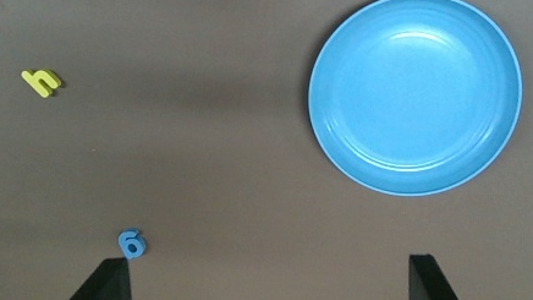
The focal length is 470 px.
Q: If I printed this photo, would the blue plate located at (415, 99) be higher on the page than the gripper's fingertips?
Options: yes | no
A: yes
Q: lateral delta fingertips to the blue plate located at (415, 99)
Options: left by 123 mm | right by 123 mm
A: right by 123 mm
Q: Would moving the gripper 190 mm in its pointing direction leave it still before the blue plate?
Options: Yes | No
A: Yes
